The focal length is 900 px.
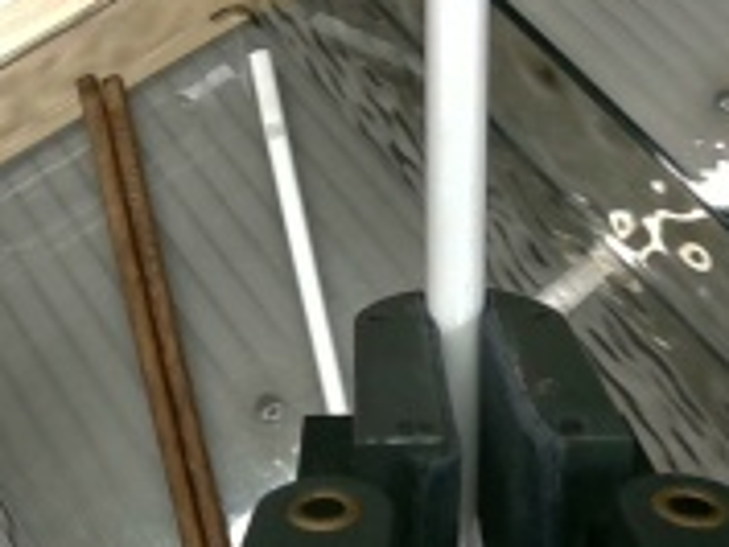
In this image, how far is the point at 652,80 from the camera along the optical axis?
0.290 meters

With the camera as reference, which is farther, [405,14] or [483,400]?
[405,14]

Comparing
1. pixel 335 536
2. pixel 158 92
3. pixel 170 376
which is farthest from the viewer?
pixel 158 92

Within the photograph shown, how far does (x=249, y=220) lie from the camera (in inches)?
10.95

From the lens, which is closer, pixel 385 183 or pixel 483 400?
pixel 483 400

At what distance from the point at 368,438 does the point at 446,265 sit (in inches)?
0.84

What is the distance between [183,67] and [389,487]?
254 millimetres

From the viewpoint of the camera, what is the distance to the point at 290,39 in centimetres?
29.4

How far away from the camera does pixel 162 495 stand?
246mm

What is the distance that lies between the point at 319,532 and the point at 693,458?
17.3cm

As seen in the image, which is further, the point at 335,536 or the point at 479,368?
the point at 479,368

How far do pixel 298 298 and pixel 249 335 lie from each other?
0.060ft

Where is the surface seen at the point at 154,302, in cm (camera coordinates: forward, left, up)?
(26.4, 6.2, -0.9)

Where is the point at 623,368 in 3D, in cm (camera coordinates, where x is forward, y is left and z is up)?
(21.8, -6.4, -2.3)

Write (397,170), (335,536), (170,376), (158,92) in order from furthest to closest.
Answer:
(158,92) → (397,170) → (170,376) → (335,536)

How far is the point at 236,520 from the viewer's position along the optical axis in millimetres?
241

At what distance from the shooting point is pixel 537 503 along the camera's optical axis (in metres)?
0.071

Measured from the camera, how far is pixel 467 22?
8.4 centimetres

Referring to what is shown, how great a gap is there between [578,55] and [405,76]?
0.294 ft

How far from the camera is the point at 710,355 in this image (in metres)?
0.180

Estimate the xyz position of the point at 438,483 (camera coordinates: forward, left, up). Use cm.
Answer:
(7.0, -0.6, -1.7)

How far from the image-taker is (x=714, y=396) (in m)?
0.187

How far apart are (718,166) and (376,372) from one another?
0.747ft
